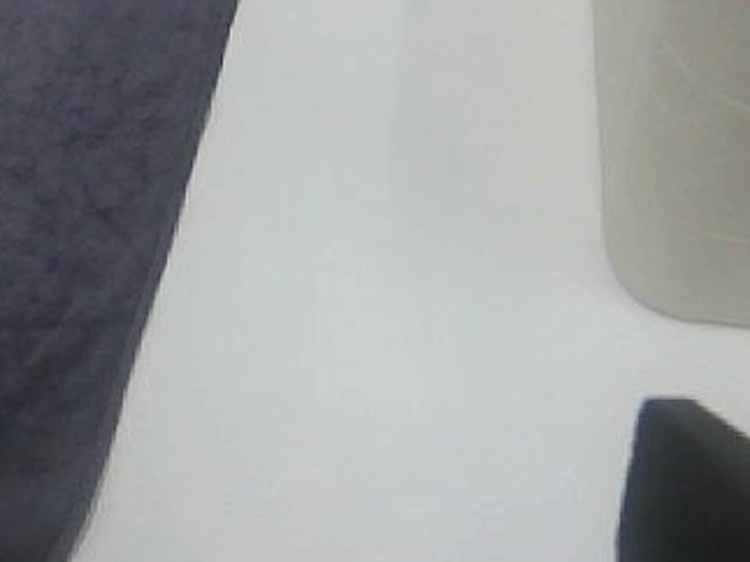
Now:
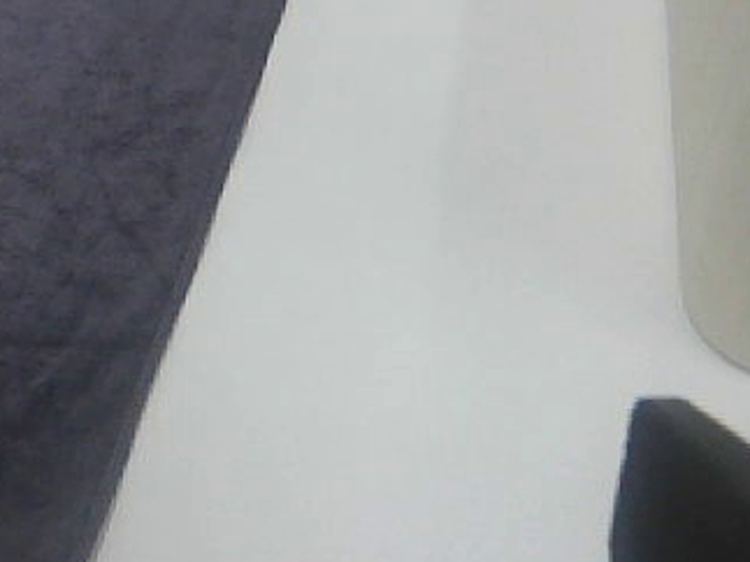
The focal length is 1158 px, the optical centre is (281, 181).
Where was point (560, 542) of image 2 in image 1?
[501, 475]
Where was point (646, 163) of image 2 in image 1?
[575, 128]
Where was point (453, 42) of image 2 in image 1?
[397, 22]
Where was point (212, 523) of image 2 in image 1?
[195, 477]
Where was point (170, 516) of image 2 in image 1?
[158, 473]
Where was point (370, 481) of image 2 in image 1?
[333, 432]
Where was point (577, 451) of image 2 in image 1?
[514, 395]
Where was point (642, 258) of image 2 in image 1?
[571, 217]
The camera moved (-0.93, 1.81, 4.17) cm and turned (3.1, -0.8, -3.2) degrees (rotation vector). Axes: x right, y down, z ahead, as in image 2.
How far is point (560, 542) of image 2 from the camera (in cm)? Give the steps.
Same point in image 1: (501, 475)
Lens distortion: small
Corrected for the turn = (501, 475) rotated by (-3.1, 0.8, 3.2) degrees = (503, 556)
Parallax in x = 503 - 560 = -57 px
Pixels from centre = 503 - 281 = 222 px
Depth = (focal length * move right - pixels from centre * move ahead) / parallax = (1158 * (-0.93) - 222 * 4.17) / (-57) = (-1076.94 - 925.74) / (-57) = -2002.68 / (-57) = 35.1 cm
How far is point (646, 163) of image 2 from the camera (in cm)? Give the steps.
Same point in image 1: (575, 128)
Lens distortion: small
Corrected for the turn = (575, 128) rotated by (-3.1, 0.8, 3.2) degrees = (593, 208)
Parallax in x = 593 - 646 = -53 px
Pixels from centre = 593 - 281 = 312 px
Depth = (focal length * move right - pixels from centre * move ahead) / parallax = (1158 * (-0.93) - 312 * 4.17) / (-53) = (-1076.94 - 1301.04) / (-53) = -2377.98 / (-53) = 44.9 cm
